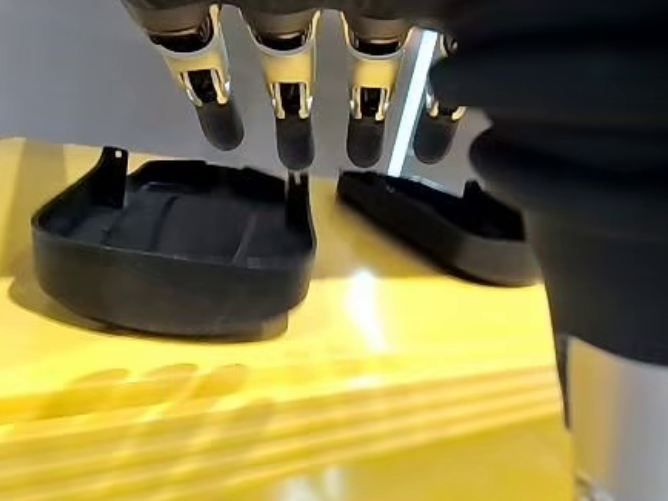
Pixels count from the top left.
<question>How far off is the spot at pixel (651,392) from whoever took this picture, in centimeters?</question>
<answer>The camera is 6.6 centimeters from the spot at pixel (651,392).</answer>
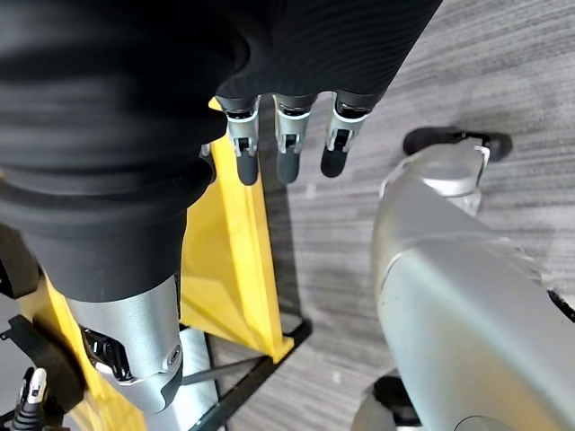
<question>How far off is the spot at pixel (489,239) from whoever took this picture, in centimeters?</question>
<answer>The camera is 19.7 centimeters from the spot at pixel (489,239).</answer>
